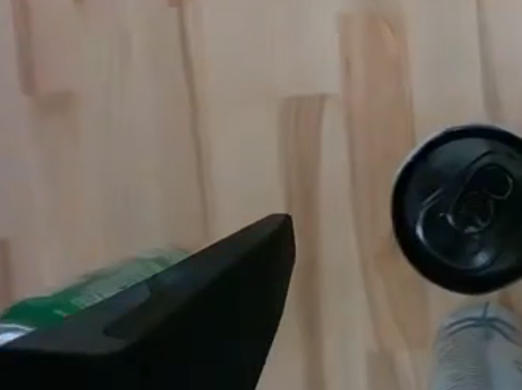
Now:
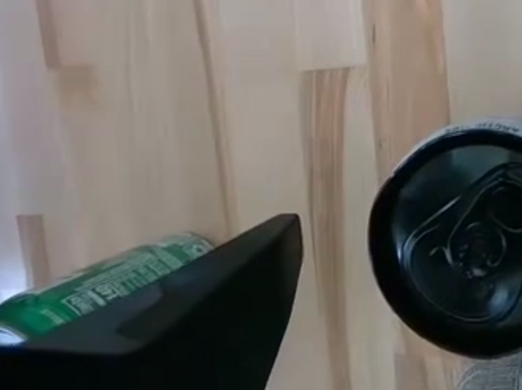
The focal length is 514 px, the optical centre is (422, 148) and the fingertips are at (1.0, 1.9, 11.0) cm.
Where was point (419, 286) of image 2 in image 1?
[428, 243]
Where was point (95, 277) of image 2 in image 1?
[96, 282]
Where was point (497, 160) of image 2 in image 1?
[485, 148]
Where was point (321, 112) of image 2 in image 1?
[300, 133]
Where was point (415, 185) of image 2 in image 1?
[424, 167]
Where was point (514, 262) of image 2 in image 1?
[498, 222]
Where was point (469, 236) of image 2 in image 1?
[465, 203]
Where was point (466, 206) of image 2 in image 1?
[463, 181]
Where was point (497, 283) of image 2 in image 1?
[488, 239]
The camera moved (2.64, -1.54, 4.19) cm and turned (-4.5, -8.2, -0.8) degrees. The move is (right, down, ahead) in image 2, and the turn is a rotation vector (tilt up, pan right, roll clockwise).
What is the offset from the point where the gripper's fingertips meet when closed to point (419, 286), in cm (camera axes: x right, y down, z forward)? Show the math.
Same point in image 1: (428, 243)
Lens distortion: small
Corrected for the turn = (428, 243) rotated by (4.5, 8.2, 0.8) degrees = (501, 203)
Disparity in y = 203 - 286 = -83 px
Pixels from centre = 203 - 148 = 55 px
Depth = (focal length * move down - pixels from centre * move ahead) / disparity = (514 * (-1.54) - 55 * 4.19) / (-83) = (-791.56 - 230.45) / (-83) = -1022.01 / (-83) = 12.3 cm
Right of the camera = (x - centre x) * depth / focal length = (419 - 422) * 12.3 / 514 = -0.1 cm
Down from the camera = (y - centre y) * depth / focal length = (286 - 148) * 12.3 / 514 = 3.3 cm
Offset = (right, down, depth) - fingertips = (-0.1, 3.3, 12.3) - (1.0, 1.9, 11.0) = (-1.1, 1.4, 1.3) cm
Between the fingers? maybe
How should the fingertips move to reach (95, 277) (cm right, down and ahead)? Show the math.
Same point in image 1: (96, 282)
Lens distortion: small
Corrected for the turn = (96, 282) rotated by (4.5, 8.2, 0.8) degrees = (194, 228)
Disparity in x = 194 - 95 = 99 px
Pixels from centre = 194 - 422 = -228 px
Depth = (focal length * move right - pixels from centre * move ahead) / disparity = (514 * 2.64 - (-228) * 4.19) / 99 = (1356.96 - (-955.32)) / 99 = 2312.28 / 99 = 23.4 cm
Right of the camera = (x - centre x) * depth / focal length = (95 - 422) * 23.4 / 514 = -14.9 cm
Down from the camera = (y - centre y) * depth / focal length = (277 - 148) * 23.4 / 514 = 5.9 cm
Offset = (right, down, depth) - fingertips = (-14.9, 5.9, 23.4) - (1.0, 1.9, 11.0) = (-15.9, 4.0, 12.4) cm
Between the fingers? no
